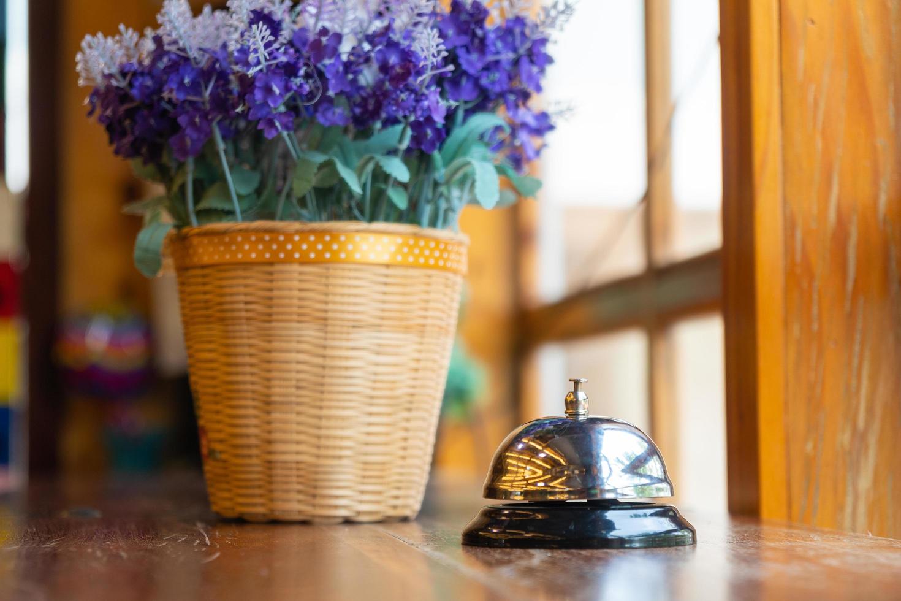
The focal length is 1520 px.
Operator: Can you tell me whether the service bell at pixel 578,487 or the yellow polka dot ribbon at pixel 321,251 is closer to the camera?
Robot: The service bell.
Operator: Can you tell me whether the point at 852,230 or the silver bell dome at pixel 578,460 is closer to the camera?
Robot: The silver bell dome at pixel 578,460.
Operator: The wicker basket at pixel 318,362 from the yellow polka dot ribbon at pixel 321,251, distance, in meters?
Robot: 0.051 meters.
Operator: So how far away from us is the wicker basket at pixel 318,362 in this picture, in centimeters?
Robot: 69.3 centimeters.
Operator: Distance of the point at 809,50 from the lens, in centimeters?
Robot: 71.1 centimeters.
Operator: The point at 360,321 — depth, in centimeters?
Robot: 69.6 centimeters.
